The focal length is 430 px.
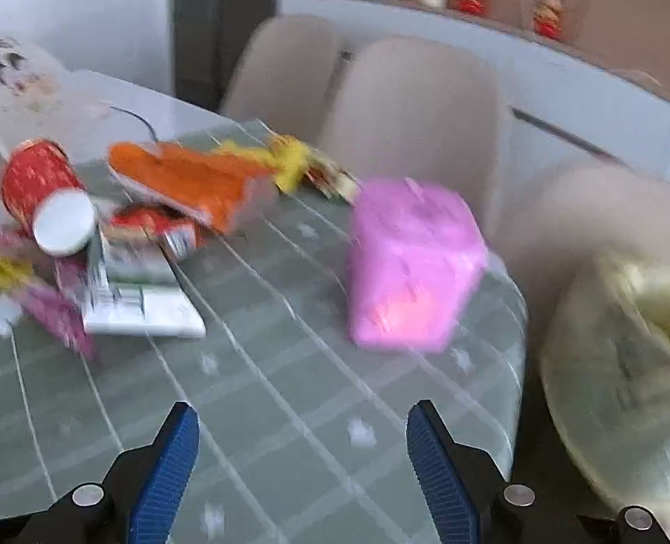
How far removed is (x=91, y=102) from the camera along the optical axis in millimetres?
644

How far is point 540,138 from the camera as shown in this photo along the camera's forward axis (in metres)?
0.916

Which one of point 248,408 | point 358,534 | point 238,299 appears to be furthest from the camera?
point 238,299

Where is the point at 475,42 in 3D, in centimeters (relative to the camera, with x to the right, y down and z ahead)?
(35.3, -56.8, 92.2)

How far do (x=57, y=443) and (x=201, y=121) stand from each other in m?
0.542

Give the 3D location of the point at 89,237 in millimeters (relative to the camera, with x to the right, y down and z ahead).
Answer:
(-179, -28, 282)

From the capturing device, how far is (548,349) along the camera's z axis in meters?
0.342

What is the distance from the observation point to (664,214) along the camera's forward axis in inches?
14.75

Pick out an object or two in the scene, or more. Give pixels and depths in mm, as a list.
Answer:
- pink box [410,268]: 246 mm

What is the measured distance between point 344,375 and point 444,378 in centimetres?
7.0

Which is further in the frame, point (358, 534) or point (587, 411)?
point (587, 411)

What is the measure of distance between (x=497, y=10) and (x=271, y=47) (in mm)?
688

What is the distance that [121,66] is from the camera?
1.764 metres

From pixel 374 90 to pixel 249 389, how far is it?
0.822m

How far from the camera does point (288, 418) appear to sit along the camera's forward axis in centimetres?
24.6

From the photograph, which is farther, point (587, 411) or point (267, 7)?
point (267, 7)

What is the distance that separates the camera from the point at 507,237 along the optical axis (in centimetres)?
42.2

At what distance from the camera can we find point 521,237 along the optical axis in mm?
414
